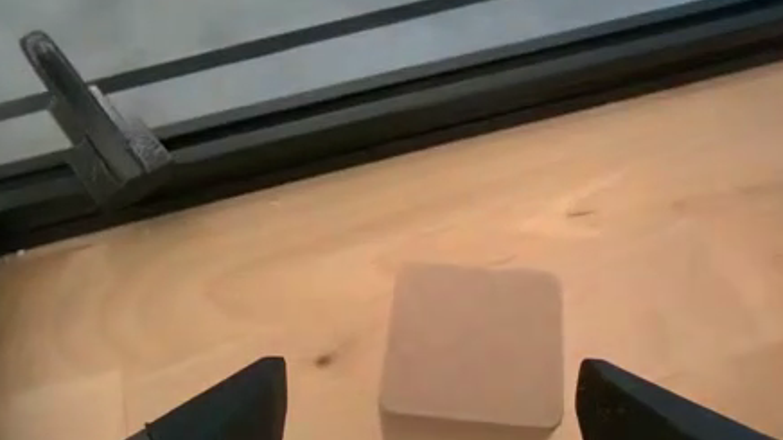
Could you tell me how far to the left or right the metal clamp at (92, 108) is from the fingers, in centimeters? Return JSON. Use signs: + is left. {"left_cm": 9.8}
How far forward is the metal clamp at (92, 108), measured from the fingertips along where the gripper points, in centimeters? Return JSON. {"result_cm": 9.0}
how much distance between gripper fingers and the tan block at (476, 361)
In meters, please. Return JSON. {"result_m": 0.014}
